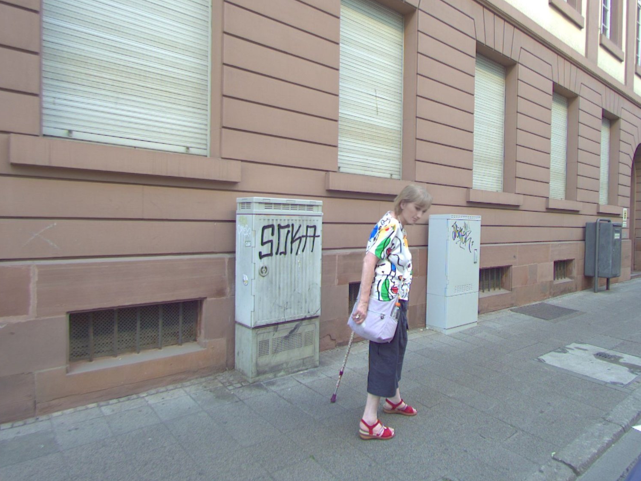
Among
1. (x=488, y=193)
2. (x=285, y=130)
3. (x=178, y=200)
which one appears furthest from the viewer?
(x=488, y=193)

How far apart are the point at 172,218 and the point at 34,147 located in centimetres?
105

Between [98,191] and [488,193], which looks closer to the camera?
[98,191]

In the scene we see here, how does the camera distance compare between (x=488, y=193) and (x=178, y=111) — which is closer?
(x=178, y=111)

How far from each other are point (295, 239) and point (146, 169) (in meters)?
1.34

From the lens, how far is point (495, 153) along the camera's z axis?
709 centimetres

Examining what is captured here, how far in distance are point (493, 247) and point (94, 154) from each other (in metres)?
5.66

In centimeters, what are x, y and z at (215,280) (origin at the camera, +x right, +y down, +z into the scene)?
(-92, 34, 373)

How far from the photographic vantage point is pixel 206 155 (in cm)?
397

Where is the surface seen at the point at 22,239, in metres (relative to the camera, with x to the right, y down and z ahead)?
(-2.01, -0.01, 2.91)

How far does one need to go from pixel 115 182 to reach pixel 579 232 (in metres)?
9.04

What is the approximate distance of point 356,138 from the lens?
5.06 m

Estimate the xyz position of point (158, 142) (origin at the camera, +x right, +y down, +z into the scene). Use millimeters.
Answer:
(-1391, -812, 3651)

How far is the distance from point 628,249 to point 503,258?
6.43 m

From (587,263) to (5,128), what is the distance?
1015 cm

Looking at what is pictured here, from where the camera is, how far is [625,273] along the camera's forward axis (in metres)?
10.8

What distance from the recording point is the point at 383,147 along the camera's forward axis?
5.39 m

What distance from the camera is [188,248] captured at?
3.61m

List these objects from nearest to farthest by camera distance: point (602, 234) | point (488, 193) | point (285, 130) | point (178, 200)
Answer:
point (178, 200) < point (285, 130) < point (488, 193) < point (602, 234)

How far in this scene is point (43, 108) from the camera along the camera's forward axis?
315cm

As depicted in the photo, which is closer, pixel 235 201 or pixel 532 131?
pixel 235 201

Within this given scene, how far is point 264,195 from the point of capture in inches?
142

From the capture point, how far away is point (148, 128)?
143 inches
